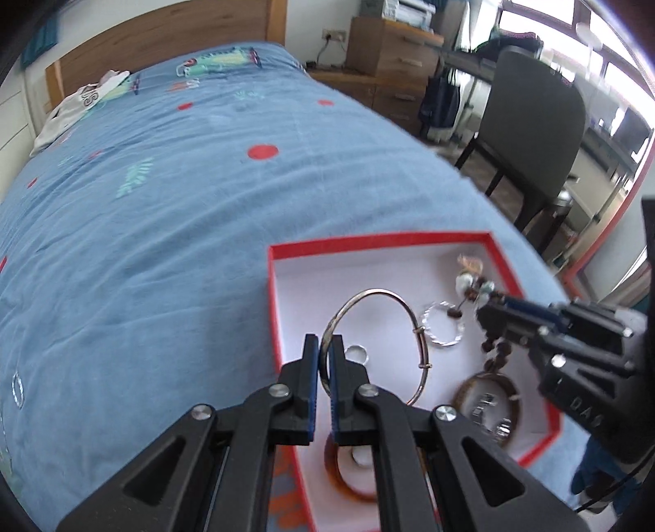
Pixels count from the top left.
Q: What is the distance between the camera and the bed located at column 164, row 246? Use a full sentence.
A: The bed located at column 164, row 246 appears at a camera distance of 20.5 cm.
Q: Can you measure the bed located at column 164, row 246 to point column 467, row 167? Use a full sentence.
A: Going straight from the bed located at column 164, row 246 to point column 467, row 167 covers 182.3 cm.
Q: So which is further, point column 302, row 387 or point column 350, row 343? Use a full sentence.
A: Between point column 302, row 387 and point column 350, row 343, the object deeper in the scene is point column 350, row 343.
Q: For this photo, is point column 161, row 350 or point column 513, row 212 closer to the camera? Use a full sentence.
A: The nearer to the camera, of point column 161, row 350 and point column 513, row 212, is point column 161, row 350.
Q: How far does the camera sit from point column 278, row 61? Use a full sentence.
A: The image puts point column 278, row 61 at a depth of 80.0 cm.
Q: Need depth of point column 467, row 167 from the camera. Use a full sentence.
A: The distance from the camera to point column 467, row 167 is 142.1 cm.
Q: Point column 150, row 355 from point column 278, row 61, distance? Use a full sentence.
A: The estimated distance from point column 278, row 61 to point column 150, row 355 is 120.4 cm.
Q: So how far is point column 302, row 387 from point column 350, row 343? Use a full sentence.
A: A straight line from point column 302, row 387 to point column 350, row 343 would be 10.0 cm long.
